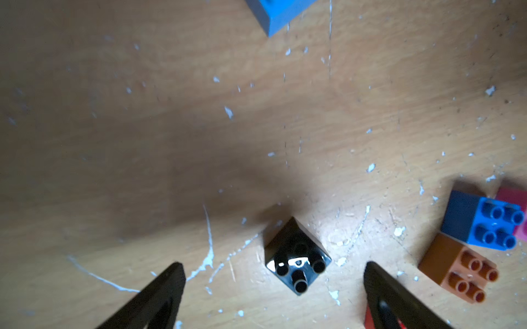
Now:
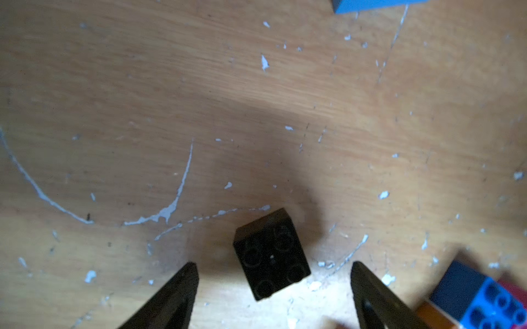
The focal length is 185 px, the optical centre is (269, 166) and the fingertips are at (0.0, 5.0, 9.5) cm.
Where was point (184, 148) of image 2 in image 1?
[199, 209]
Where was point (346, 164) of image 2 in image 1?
[330, 159]
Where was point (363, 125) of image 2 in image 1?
[331, 120]
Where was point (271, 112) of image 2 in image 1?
[251, 149]
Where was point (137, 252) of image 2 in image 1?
[202, 296]
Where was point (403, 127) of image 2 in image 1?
[367, 102]
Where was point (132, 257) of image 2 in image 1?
[199, 300]
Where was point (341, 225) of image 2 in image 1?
[344, 208]
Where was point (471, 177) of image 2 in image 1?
[444, 114]
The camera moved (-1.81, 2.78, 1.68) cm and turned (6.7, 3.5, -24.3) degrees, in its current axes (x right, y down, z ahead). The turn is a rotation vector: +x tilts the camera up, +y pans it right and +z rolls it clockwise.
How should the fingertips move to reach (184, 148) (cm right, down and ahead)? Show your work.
In image 1: (199, 209)
Lens distortion: small
With the camera's turn undone = (199, 209) rotated by (-6.7, -3.5, 24.3) degrees = (167, 196)
Disparity in y = 196 - 148 = 48 px
Pixels from centre = 196 - 166 = 30 px
Depth = (focal length * move down - pixels from centre * move ahead) / disparity = (185 * 2.78 - 30 * 1.68) / 48 = (514.3 - 50.4) / 48 = 463.9 / 48 = 9.7 cm
Right of the camera = (x - centre x) * depth / focal length = (184 - 269) * 9.7 / 185 = -4.5 cm
Down from the camera = (y - centre y) * depth / focal length = (148 - 166) * 9.7 / 185 = -0.9 cm
From the fingertips = (right, down, depth) - fingertips = (-4.5, -0.9, 9.7) - (0.0, 5.0, 9.5) = (-4.5, -5.9, 0.2) cm
Between the fingers? no
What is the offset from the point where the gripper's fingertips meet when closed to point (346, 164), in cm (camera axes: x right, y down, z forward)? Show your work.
In image 1: (330, 159)
Lens distortion: small
With the camera's turn undone = (330, 159) rotated by (-6.7, -3.5, 24.3) degrees = (312, 203)
Disparity in y = 203 - 164 = 39 px
Pixels from centre = 203 - 166 = 37 px
Depth = (focal length * move down - pixels from centre * move ahead) / disparity = (185 * 2.78 - 37 * 1.68) / 39 = (514.3 - 62.16) / 39 = 452.14 / 39 = 11.6 cm
Right of the camera = (x - centre x) * depth / focal length = (346 - 269) * 11.6 / 185 = 4.8 cm
Down from the camera = (y - centre y) * depth / focal length = (164 - 166) * 11.6 / 185 = -0.1 cm
From the fingertips = (right, down, depth) - fingertips = (4.8, -0.1, 11.6) - (0.0, 5.0, 9.5) = (4.8, -5.1, 2.1) cm
Between the fingers? no
